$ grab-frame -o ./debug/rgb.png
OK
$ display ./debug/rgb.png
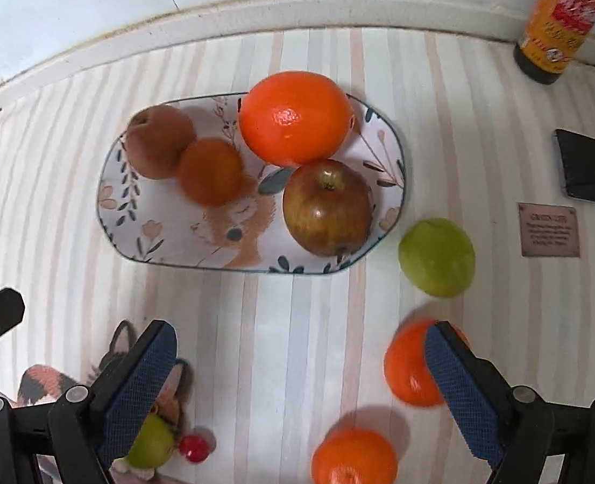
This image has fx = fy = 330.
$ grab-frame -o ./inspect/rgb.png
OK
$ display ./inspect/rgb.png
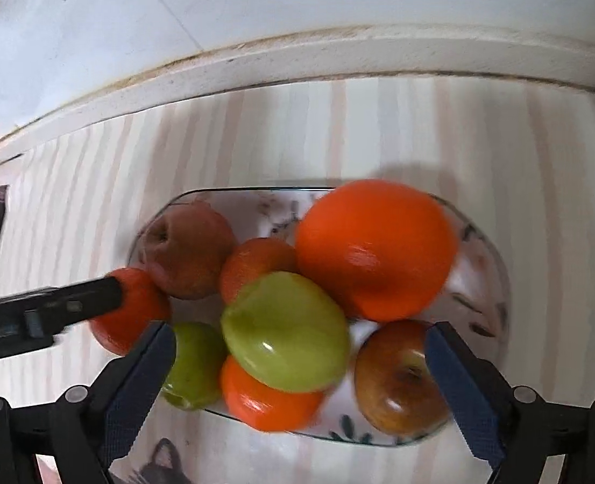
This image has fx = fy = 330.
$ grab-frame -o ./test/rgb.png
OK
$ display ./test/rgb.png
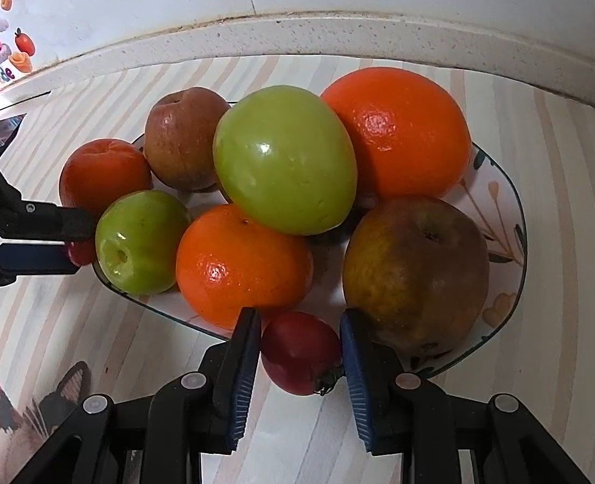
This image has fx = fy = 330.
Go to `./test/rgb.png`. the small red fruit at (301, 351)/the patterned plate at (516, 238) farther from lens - the patterned plate
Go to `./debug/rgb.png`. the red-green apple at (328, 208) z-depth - 20.6cm
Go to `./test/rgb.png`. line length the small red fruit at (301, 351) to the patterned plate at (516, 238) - 12.2cm
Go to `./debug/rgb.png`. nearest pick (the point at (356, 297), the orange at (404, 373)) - the orange at (404, 373)
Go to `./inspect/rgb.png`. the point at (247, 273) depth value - 18.0cm
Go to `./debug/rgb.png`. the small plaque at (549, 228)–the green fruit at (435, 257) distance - 14.3cm
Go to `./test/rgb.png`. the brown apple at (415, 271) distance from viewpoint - 10.9cm
